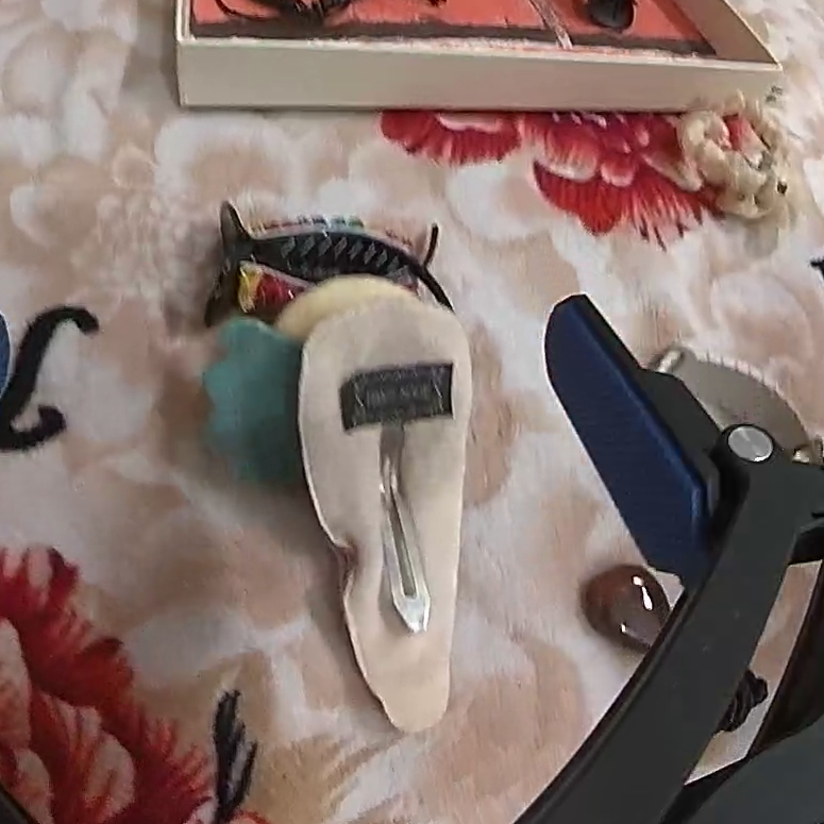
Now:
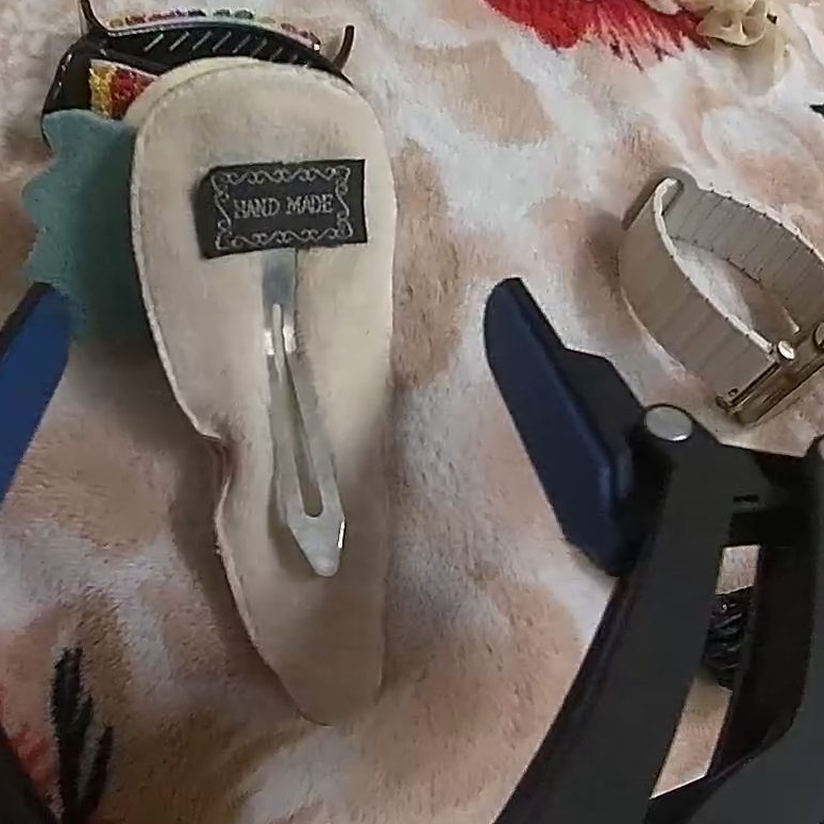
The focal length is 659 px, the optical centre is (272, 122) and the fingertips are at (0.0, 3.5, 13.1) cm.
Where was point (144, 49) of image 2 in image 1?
[282, 255]
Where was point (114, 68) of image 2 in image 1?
[260, 272]
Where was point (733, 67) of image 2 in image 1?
[744, 234]
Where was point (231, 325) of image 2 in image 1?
[360, 474]
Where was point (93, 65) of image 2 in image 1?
[243, 267]
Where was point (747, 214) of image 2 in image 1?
[735, 374]
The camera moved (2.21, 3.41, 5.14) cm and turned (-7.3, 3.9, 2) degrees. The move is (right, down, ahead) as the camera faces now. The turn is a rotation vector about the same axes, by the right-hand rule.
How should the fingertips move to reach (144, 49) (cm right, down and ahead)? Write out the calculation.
Same point in image 1: (282, 255)
Lens distortion: small
Corrected for the turn = (282, 255) rotated by (7.3, -3.9, -2) degrees = (240, 170)
Shift in y = 170 - 49 = 121 px
Pixels from centre = 170 - 122 = 48 px
Depth = (focal length * move down - pixels from centre * move ahead) / shift = (659 * 3.41 - 48 * 5.14) / 121 = (2247.19 - 246.72) / 121 = 2000.47 / 121 = 16.5 cm
Right of the camera = (x - centre x) * depth / focal length = (144 - 272) * 16.5 / 659 = -3.2 cm
Down from the camera = (y - centre y) * depth / focal length = (49 - 122) * 16.5 / 659 = -1.8 cm
Offset = (right, down, depth) - fingertips = (-3.2, -1.8, 16.5) - (0.0, 3.5, 13.1) = (-3.2, -5.3, 3.4) cm
Between the fingers? no
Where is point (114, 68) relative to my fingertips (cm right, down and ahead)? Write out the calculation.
Same point in image 1: (260, 272)
Lens distortion: small
Corrected for the turn = (260, 272) rotated by (7.3, -3.9, -2) degrees = (219, 187)
Shift in y = 187 - 68 = 119 px
Pixels from centre = 187 - 122 = 65 px
Depth = (focal length * move down - pixels from centre * move ahead) / shift = (659 * 3.41 - 65 * 5.14) / 119 = (2247.19 - 334.1) / 119 = 1913.09 / 119 = 16.1 cm
Right of the camera = (x - centre x) * depth / focal length = (114 - 272) * 16.1 / 659 = -3.9 cm
Down from the camera = (y - centre y) * depth / focal length = (68 - 122) * 16.1 / 659 = -1.3 cm
Offset = (right, down, depth) - fingertips = (-3.9, -1.3, 16.1) - (0.0, 3.5, 13.1) = (-3.9, -4.8, 3.0) cm
Between the fingers? no
